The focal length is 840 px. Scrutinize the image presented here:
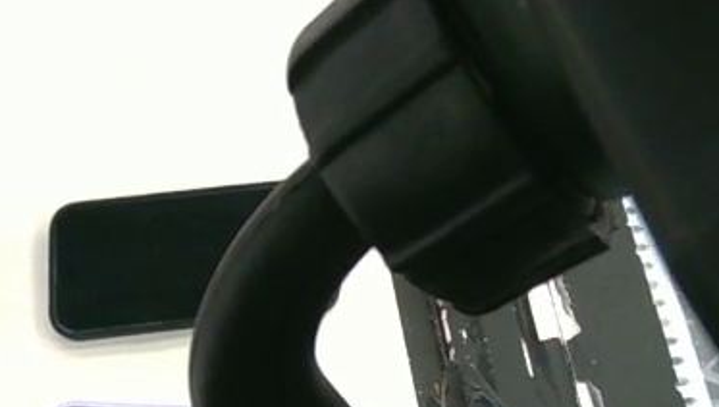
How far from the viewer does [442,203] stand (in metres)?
0.073

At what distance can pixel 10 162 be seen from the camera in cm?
47.6

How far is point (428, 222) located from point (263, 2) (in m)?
0.465

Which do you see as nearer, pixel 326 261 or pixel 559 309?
pixel 326 261

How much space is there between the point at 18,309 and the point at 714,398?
0.366m

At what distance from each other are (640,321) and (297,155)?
0.209 m

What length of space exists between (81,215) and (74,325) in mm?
61

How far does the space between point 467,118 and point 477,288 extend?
0.059 ft

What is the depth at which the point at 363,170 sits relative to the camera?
0.074 meters

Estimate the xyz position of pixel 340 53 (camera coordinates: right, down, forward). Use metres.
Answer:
(-0.002, -0.013, 0.074)

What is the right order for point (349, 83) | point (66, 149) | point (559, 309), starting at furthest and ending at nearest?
point (66, 149)
point (559, 309)
point (349, 83)

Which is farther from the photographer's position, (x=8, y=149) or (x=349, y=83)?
(x=8, y=149)

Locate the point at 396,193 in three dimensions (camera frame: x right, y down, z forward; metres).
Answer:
(0.003, -0.001, 0.074)

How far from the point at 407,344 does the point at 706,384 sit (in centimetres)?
15.6

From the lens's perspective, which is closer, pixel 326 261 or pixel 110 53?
pixel 326 261

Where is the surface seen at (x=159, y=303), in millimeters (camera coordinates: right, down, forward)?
(-104, 53, 434)

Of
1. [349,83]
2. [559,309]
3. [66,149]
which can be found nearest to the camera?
[349,83]

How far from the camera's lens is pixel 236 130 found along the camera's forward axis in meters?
0.483

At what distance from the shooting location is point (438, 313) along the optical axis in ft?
1.441

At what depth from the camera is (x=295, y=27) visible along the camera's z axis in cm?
51.1

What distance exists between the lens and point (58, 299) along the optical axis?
17.19 inches

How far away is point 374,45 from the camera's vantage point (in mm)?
72

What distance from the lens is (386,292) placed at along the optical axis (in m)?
0.444
